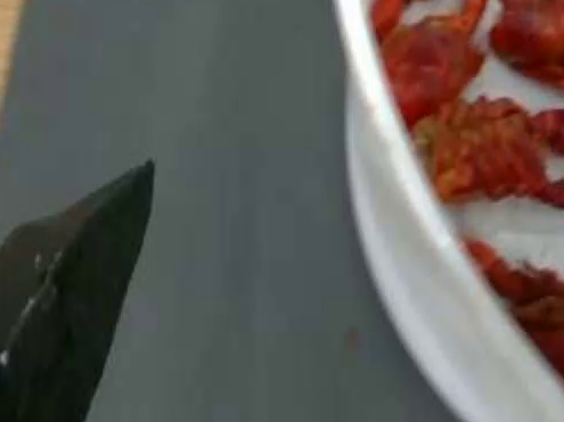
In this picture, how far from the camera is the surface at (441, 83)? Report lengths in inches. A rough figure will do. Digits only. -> 8
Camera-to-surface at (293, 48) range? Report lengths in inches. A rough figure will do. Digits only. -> 9
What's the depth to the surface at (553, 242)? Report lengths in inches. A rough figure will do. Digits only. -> 8
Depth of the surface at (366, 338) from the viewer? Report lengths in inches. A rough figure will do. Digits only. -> 8
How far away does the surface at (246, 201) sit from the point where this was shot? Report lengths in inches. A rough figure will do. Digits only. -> 8
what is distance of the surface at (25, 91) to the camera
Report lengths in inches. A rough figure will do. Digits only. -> 9
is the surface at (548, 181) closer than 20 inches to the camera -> yes
